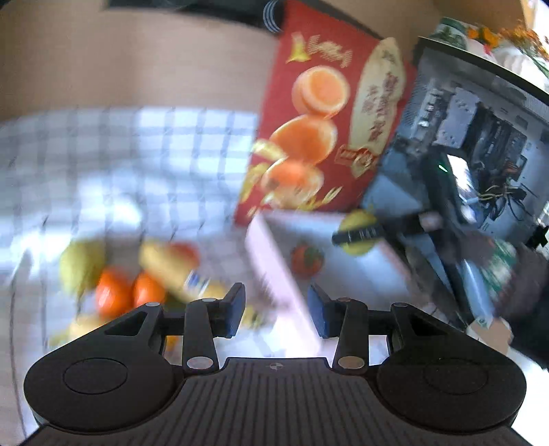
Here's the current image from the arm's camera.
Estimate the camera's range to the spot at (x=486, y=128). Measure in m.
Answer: 0.290
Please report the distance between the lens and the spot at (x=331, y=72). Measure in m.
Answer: 0.285
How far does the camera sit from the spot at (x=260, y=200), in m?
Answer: 0.373
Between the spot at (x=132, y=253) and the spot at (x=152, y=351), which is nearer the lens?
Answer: spot at (x=152, y=351)
